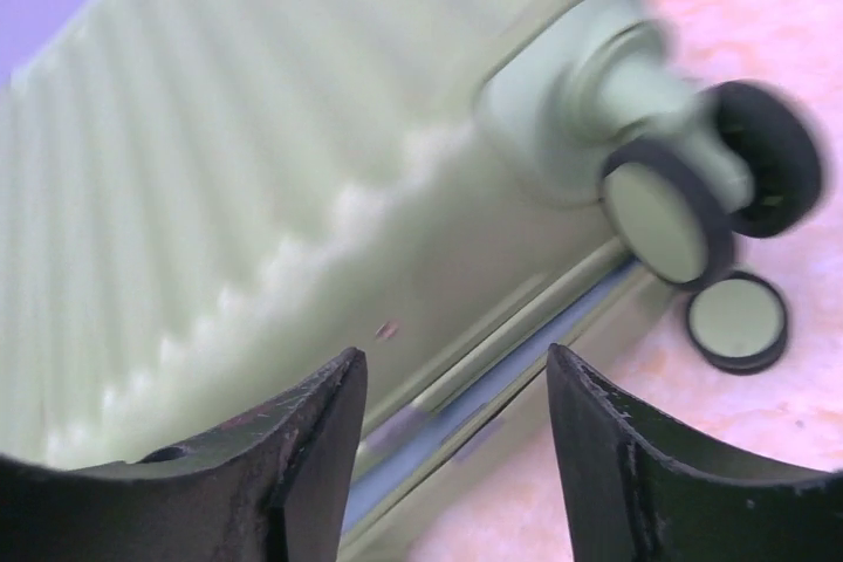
Operator: find the forward offset of the wheel at 763,134 from the fingertips along the tool axis
In mm, please.
Robot: 57 millimeters forward.
Operator: left or right of the gripper, the wheel at 763,134?
Robot: Pretty sure it's right.
